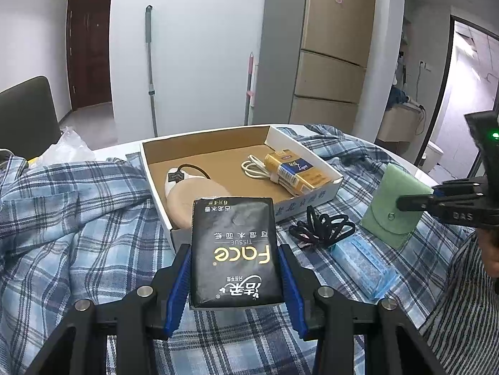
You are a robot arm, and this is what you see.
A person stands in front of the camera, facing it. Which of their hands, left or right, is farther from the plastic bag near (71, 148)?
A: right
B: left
B
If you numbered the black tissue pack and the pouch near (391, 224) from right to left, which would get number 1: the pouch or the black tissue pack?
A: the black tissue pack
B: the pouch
B
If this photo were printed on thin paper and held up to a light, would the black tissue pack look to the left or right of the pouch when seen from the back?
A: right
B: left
A
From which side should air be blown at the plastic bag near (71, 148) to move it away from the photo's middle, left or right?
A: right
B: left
A
